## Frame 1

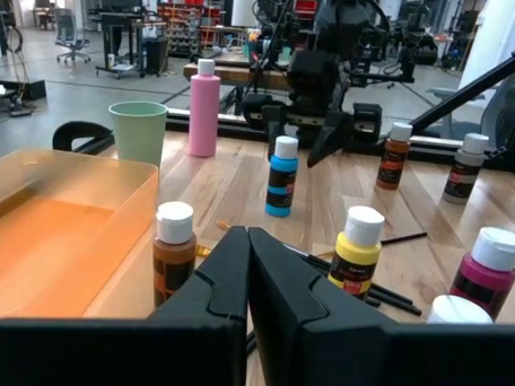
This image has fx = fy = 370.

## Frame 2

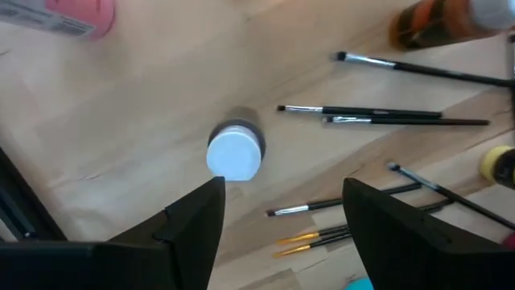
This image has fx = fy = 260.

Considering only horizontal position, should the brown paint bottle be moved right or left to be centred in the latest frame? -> left
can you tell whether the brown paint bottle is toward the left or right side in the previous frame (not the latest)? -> left
